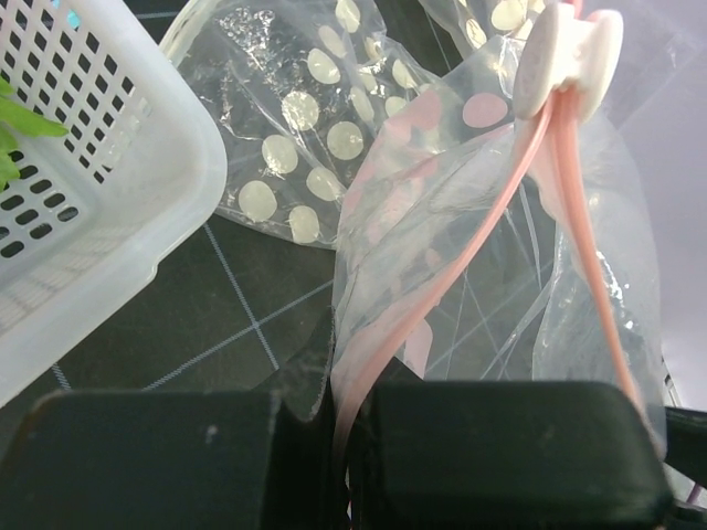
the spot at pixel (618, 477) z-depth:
0.030 metres
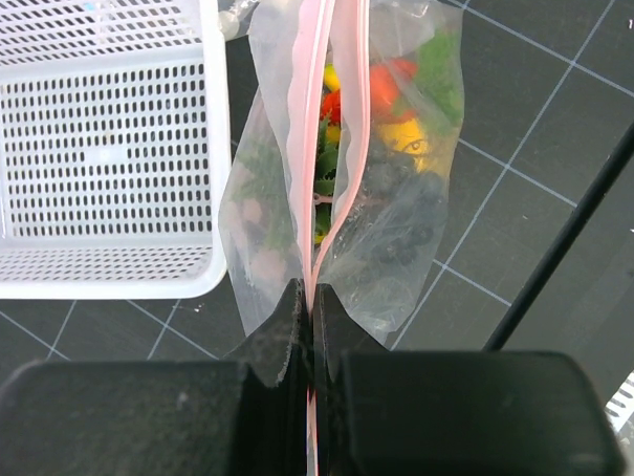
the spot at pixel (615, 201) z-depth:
0.360 metres
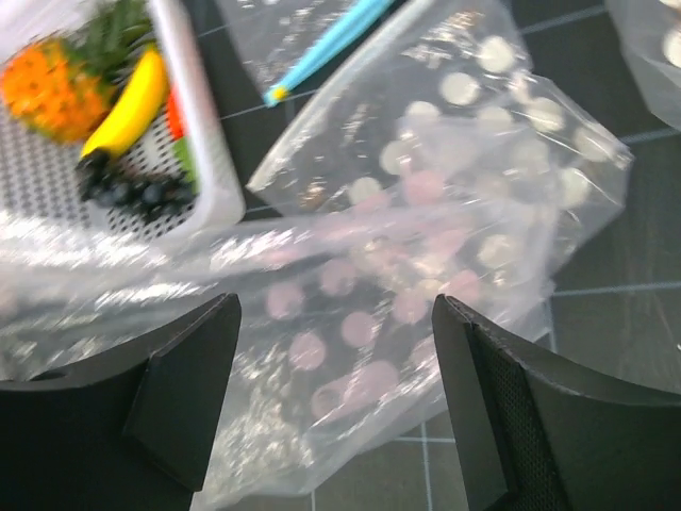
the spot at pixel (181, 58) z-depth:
0.343 metres
